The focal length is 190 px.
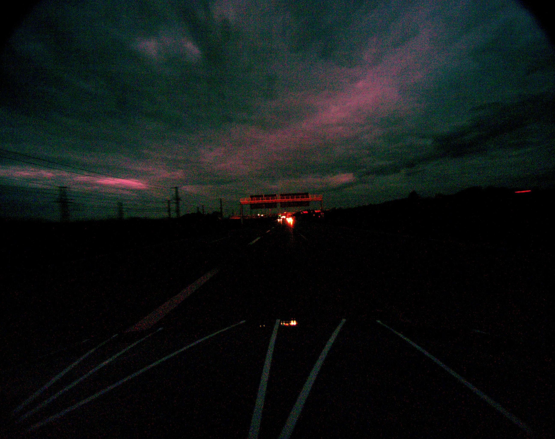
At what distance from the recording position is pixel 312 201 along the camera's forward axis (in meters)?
59.6

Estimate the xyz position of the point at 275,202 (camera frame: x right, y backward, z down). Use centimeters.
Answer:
(-94, -6055, -581)

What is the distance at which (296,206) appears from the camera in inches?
2382

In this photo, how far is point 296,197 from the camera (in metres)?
60.1

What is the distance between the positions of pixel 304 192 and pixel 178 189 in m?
37.9

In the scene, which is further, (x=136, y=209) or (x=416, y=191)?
(x=416, y=191)

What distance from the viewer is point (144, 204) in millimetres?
49265

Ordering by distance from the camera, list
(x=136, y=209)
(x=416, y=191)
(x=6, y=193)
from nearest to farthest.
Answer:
(x=6, y=193)
(x=136, y=209)
(x=416, y=191)

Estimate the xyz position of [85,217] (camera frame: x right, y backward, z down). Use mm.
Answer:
(-17447, -17577, -350)

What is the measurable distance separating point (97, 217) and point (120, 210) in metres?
46.9

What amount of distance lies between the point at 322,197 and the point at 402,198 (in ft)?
136

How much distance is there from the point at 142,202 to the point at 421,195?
73.7 metres

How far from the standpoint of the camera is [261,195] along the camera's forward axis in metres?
60.5

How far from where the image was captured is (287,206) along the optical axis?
6058 cm

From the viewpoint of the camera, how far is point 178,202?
188ft

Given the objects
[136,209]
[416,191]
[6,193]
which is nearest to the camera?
[6,193]

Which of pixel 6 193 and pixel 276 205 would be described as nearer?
pixel 6 193

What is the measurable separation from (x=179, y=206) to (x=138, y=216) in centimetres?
3950

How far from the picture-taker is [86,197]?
30273 mm

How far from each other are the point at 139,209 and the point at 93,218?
44449 millimetres

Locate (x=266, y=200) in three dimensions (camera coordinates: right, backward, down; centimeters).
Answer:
(-356, -5922, -651)

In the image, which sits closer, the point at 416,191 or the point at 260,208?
the point at 260,208

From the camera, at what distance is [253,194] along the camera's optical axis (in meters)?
60.5
